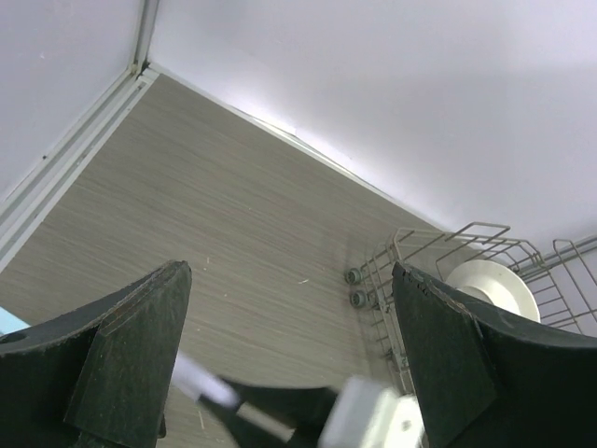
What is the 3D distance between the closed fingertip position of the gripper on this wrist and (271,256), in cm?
54.5

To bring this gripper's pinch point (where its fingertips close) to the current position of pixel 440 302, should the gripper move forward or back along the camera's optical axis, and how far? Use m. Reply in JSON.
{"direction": "back", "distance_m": 0.047}

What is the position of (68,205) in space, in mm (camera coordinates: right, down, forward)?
(-352, -31, 553)

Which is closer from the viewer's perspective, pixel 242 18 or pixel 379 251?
pixel 242 18

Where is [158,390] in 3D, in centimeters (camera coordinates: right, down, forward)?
(-4.4, 5.2, 11.4)

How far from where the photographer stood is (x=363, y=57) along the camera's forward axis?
722 mm

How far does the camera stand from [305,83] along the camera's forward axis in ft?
2.591

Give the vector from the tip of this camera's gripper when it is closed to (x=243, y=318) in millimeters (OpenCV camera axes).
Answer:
(-88, 135, 455)

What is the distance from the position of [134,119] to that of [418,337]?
70.9 centimetres

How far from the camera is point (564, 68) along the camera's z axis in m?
0.665

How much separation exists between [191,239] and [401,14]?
21.42 inches

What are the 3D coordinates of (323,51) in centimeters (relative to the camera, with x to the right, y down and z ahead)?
(4.8, -34.8, 72.8)

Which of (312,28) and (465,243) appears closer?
(312,28)

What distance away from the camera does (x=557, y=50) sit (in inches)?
25.43

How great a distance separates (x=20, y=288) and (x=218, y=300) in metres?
0.268

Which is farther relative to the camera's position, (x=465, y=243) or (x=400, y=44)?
(x=465, y=243)

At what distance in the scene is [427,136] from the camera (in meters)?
0.834

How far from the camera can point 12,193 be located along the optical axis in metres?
0.553

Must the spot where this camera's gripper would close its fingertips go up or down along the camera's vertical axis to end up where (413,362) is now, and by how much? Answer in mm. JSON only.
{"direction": "down", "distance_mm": 29}

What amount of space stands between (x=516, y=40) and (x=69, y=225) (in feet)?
2.648

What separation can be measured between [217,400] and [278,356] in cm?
34.4

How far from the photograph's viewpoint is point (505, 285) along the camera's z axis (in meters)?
0.653

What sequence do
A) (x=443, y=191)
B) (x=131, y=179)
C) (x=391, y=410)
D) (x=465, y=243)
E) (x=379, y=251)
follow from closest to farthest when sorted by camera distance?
(x=391, y=410), (x=131, y=179), (x=379, y=251), (x=443, y=191), (x=465, y=243)

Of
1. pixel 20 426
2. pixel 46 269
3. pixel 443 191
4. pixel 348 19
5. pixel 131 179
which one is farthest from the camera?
pixel 443 191

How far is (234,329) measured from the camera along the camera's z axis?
58.8 cm

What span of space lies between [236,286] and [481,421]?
1.861ft

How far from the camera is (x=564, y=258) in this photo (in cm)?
101.5
